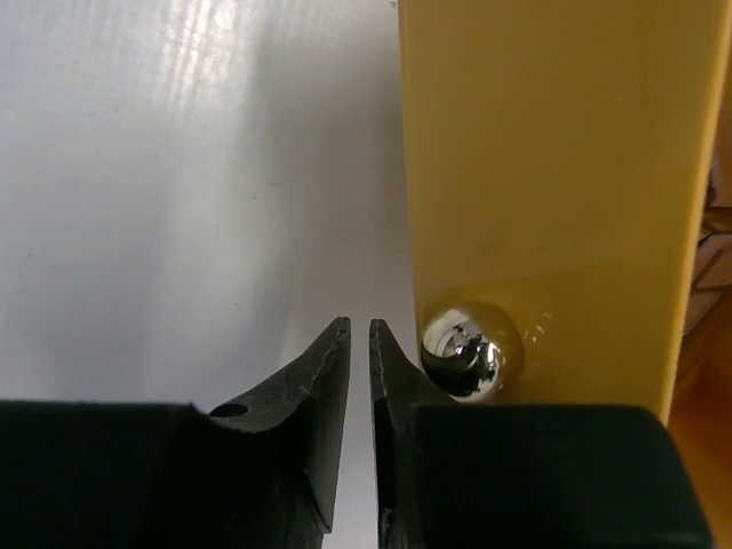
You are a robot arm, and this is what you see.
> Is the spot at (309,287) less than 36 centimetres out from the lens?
Yep.
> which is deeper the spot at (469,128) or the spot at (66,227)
The spot at (66,227).
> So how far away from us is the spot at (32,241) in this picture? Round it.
17 centimetres.
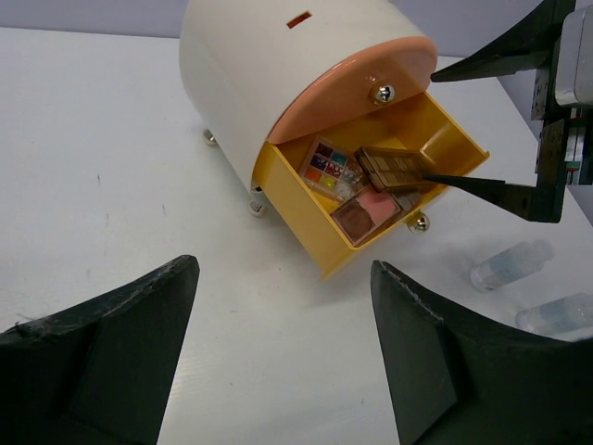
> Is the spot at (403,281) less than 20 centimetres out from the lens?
Yep.
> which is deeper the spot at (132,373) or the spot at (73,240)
The spot at (73,240).
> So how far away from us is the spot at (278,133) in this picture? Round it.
31 centimetres.
